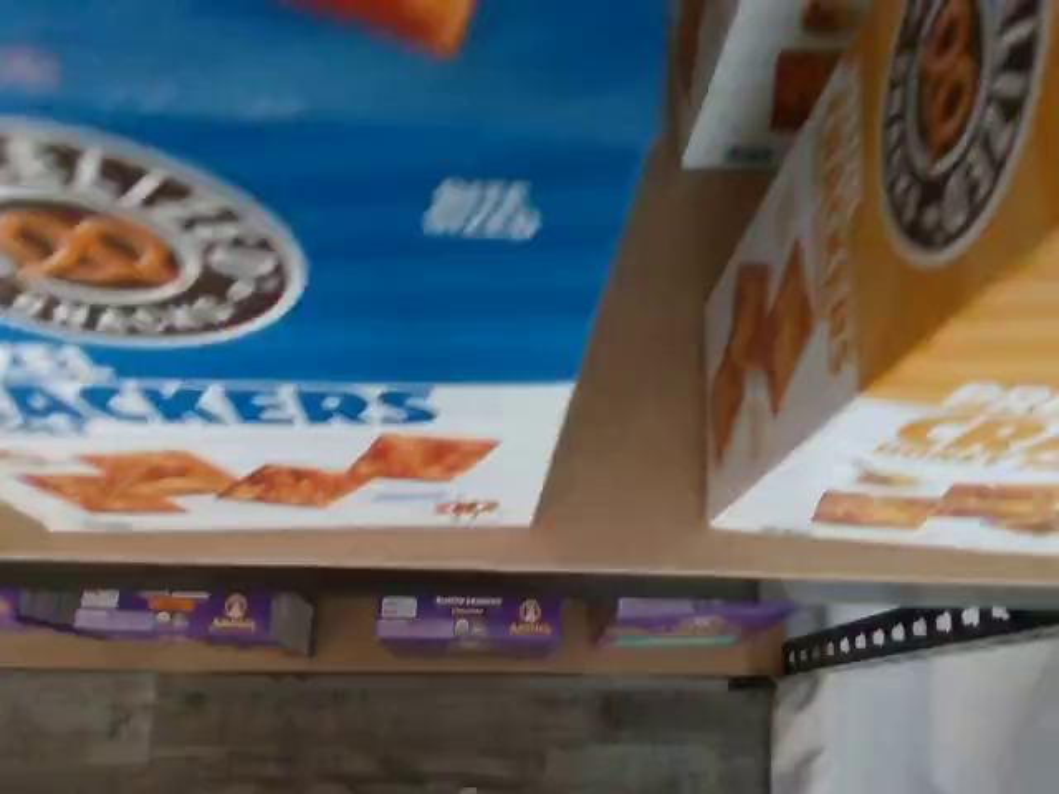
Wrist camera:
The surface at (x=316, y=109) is 0.21 m above the shelf.
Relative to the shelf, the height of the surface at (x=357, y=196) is 0.20 m.
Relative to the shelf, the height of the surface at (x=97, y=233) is 0.18 m.
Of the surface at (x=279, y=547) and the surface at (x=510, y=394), the surface at (x=279, y=547) is lower.
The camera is 0.30 m above the shelf.
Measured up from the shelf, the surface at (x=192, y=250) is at 0.18 m.
